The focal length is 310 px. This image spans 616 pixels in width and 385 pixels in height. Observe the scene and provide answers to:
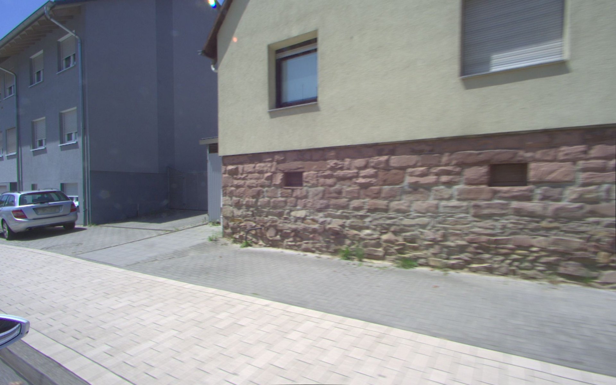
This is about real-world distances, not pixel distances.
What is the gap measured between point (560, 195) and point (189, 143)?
1420 cm

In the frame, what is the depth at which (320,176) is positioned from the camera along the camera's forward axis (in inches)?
246

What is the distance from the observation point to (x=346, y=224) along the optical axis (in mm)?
6016

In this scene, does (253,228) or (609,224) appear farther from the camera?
(253,228)

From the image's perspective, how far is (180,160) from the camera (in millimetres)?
14522

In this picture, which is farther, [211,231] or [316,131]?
[211,231]

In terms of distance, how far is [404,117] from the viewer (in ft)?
17.3

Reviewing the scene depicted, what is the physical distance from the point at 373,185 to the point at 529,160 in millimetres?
2313

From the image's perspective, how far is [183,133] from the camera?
1460 cm

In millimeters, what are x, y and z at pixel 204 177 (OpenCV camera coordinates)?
(-4197, -813, 12673)

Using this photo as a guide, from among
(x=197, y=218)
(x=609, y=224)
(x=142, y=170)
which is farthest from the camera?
(x=142, y=170)

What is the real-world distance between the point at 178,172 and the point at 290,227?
914cm

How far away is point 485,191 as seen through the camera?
15.5ft

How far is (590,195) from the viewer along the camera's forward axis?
4094mm

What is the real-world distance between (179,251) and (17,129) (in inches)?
609

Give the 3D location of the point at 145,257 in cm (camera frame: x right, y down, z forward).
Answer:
(-325, 114, 629)

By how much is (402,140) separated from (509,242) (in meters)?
2.18

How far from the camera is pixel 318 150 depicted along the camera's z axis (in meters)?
6.28

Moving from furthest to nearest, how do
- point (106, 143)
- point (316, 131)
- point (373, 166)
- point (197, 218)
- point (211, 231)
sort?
1. point (106, 143)
2. point (197, 218)
3. point (211, 231)
4. point (316, 131)
5. point (373, 166)

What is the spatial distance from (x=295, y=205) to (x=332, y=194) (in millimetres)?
912

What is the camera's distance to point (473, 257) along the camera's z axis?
487cm

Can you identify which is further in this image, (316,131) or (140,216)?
(140,216)

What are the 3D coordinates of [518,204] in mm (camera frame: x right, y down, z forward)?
(3014, 82, 4524)
